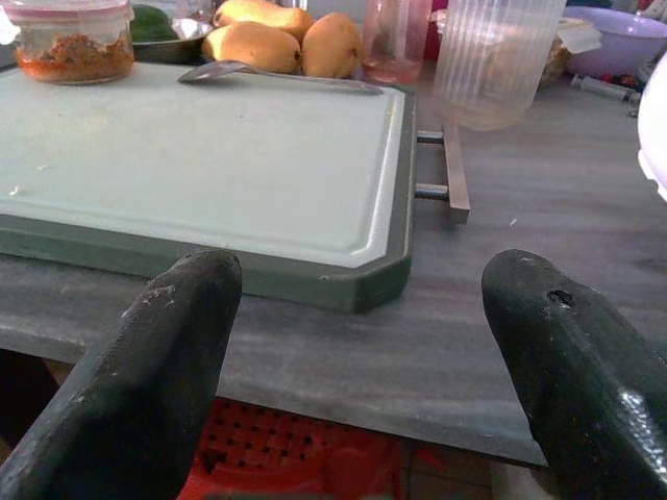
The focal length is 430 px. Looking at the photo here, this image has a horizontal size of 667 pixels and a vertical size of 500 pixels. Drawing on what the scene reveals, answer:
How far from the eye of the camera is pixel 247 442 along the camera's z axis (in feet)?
1.323

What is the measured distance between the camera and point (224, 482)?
0.378m

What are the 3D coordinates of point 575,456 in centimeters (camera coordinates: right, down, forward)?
(3.7, 3.2, 6.6)

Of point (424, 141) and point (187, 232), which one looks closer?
point (187, 232)

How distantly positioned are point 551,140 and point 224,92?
11.36 inches

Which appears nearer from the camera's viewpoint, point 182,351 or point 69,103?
point 182,351

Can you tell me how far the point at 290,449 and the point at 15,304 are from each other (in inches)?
11.19

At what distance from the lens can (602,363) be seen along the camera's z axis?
0.203 feet

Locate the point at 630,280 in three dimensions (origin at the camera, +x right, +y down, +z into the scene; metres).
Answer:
(0.154, 0.015, 0.222)

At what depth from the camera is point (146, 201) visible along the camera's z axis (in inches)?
8.66

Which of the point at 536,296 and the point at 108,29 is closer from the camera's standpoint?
the point at 536,296

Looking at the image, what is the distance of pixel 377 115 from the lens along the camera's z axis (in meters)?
0.340

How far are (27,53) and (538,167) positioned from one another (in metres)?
0.416

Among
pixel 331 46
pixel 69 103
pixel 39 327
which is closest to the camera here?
pixel 39 327

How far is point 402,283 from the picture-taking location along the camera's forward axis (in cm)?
20.2

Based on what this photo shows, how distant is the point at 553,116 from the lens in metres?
0.420

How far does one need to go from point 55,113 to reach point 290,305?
0.825 ft

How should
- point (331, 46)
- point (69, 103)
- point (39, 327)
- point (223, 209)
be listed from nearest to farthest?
point (39, 327) < point (223, 209) < point (69, 103) < point (331, 46)

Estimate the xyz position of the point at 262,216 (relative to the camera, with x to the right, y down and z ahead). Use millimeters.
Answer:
(-38, -18, 216)

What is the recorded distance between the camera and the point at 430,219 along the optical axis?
259 millimetres

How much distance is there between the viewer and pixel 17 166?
243 mm

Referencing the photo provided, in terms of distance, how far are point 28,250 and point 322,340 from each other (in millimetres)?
151

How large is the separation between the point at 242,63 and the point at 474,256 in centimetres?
30.6
